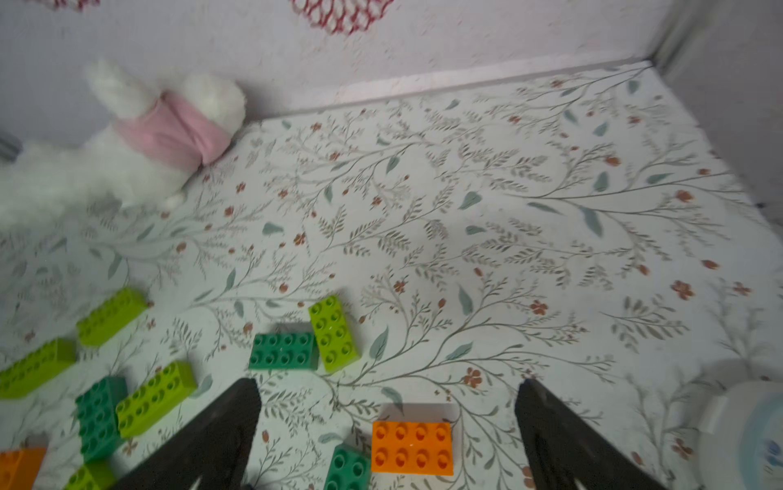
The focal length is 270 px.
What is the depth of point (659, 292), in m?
0.260
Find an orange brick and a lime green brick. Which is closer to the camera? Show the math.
Orange brick: pixel (411, 448), depth ≈ 22.1 cm
Lime green brick: pixel (161, 393), depth ≈ 27.3 cm
Depths: 22.1 < 27.3
Closer: orange brick
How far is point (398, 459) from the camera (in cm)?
21.9
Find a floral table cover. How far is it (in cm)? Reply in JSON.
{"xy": [528, 228], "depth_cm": 31.4}
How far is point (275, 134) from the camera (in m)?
0.469
